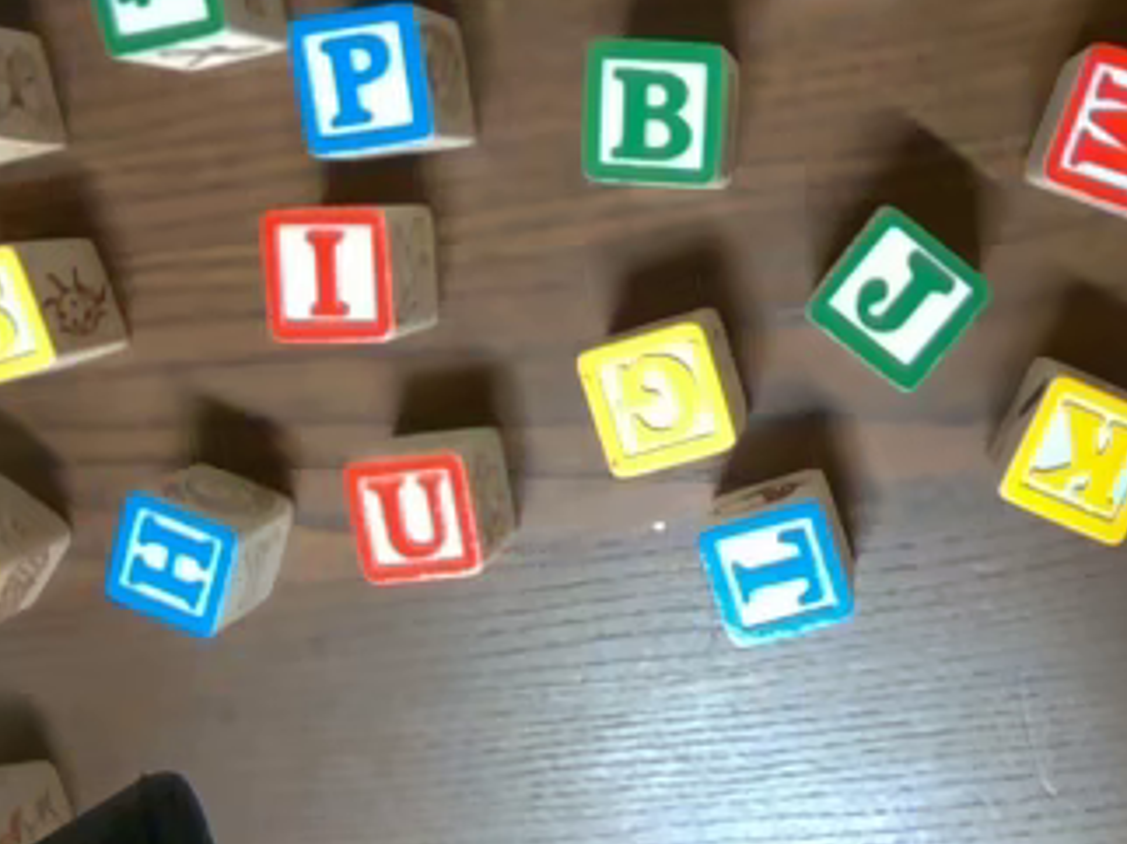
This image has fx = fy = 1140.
1. What's the actual width across the green-faced cube seen at <901, 299>, in cm?
~3.0 cm
2. Work out how far the yellow block seen at <1093, 446> is from the camera's viewpoint. [cm]
~25.0 cm
